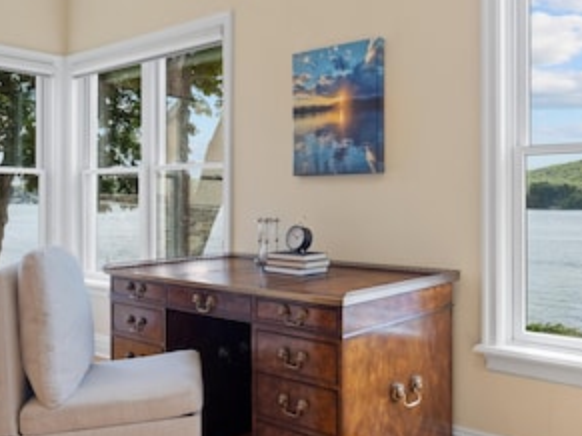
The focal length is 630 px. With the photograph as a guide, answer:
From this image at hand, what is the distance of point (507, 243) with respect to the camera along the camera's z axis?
2.45 meters

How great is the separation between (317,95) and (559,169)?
1.22 m

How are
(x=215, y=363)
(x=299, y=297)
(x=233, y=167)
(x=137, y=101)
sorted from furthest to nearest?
1. (x=137, y=101)
2. (x=233, y=167)
3. (x=215, y=363)
4. (x=299, y=297)

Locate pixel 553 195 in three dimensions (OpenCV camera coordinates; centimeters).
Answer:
(105, -9, 241)

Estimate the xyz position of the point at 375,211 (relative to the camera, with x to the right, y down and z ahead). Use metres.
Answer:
(0.39, -0.03, 2.86)

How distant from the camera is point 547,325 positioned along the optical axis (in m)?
2.44

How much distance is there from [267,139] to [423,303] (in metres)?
1.38

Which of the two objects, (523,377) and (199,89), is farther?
(199,89)

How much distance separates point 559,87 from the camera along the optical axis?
94.3 inches

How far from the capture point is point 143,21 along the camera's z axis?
4.18 metres

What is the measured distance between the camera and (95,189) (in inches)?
188

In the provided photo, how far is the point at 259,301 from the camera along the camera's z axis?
7.47 feet

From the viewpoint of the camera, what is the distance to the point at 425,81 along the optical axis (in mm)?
2648

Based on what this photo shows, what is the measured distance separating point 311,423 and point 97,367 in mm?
836

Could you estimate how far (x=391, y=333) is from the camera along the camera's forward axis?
7.33ft

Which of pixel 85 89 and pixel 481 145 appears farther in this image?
pixel 85 89

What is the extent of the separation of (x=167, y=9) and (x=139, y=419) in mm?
2746

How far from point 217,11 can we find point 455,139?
5.80 ft

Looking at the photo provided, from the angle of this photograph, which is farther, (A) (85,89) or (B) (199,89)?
(A) (85,89)

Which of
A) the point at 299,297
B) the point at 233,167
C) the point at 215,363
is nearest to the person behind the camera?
the point at 299,297

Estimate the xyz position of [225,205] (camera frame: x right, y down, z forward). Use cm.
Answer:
(-36, -8, 359)

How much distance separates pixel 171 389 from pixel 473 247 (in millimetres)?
1279

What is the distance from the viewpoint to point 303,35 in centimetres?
315
